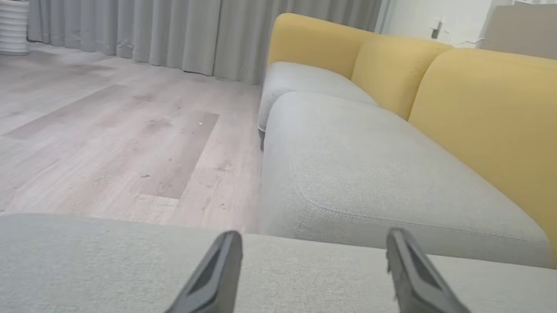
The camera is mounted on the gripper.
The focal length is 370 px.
Input: Please report the distance between the lens and the spot at 442,100. Roughly is fine.
Output: 1.4m
Input: Pick the farther one: the spot at 370,140 or the spot at 136,40.
Output: The spot at 136,40
Input: Check whether the distance from the camera to the spot at 465,109 exceeds 0.7m. Reply YES or NO.
Output: YES
Input: Range to the spot at 241,53? Roughly is fine.
Output: 3.8m
Input: Tell me the distance between the camera and the spot at 63,156. Roughly is fine.
Output: 1.5m
Input: i need the depth for the spot at 409,50
Roughly is fine.
Output: 1.9m
Input: Compute the norm of the vector from the spot at 370,140 to the spot at 442,100. Roughly is fine.
Output: 0.6m
